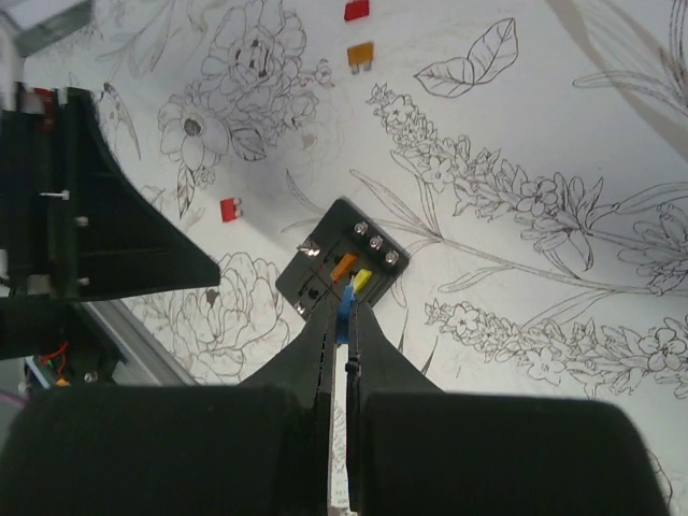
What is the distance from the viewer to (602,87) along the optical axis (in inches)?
9.08

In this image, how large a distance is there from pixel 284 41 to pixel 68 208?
22.0 centimetres

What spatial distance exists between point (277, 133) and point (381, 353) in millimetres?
276

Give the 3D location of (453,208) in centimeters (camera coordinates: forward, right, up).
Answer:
(26.7, 6.7, 3.3)

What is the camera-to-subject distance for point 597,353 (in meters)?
0.227

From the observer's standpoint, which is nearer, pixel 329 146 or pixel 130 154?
pixel 329 146

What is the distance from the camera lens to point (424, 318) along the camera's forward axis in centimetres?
27.4

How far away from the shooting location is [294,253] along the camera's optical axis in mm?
324

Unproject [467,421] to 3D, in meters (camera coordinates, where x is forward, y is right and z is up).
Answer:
(0.033, 0.009, -0.013)

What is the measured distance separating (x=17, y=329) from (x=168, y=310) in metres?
0.161

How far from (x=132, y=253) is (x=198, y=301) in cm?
15.0

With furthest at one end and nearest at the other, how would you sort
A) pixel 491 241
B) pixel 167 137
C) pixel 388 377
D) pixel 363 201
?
pixel 167 137, pixel 363 201, pixel 491 241, pixel 388 377

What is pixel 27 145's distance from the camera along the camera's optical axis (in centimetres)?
18.9

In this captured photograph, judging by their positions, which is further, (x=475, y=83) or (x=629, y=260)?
(x=475, y=83)

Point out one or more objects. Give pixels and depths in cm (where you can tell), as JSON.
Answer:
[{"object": "blue fuse", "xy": [344, 326]}, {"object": "fuse box", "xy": [344, 268], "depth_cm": 27.0}]

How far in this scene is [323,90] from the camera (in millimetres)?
317

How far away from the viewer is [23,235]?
0.623 feet

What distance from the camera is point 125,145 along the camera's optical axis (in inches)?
16.84
